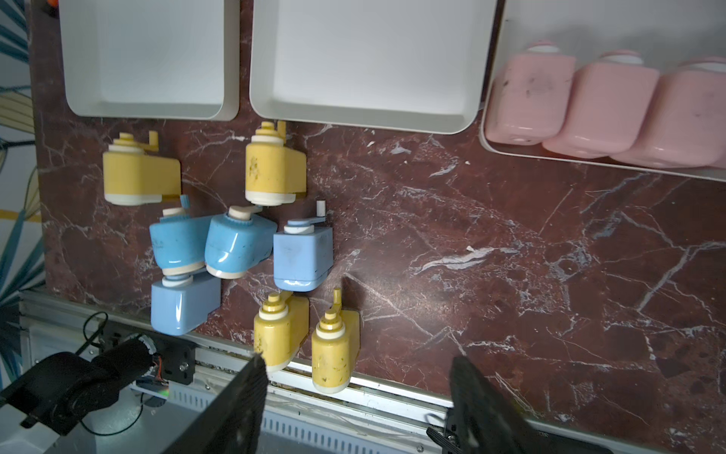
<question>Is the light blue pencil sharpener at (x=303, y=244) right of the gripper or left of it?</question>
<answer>Left, judging by the image.</answer>
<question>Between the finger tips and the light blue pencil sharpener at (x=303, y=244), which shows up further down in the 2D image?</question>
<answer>The finger tips are further down in the 2D image.</answer>
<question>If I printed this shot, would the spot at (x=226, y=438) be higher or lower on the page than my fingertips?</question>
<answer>The spot at (x=226, y=438) is lower in the shot.</answer>
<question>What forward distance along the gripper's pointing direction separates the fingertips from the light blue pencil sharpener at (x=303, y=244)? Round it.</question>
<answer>The light blue pencil sharpener at (x=303, y=244): 0.18 m.</answer>
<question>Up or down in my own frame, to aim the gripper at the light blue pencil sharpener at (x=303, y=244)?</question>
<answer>Move down.</answer>
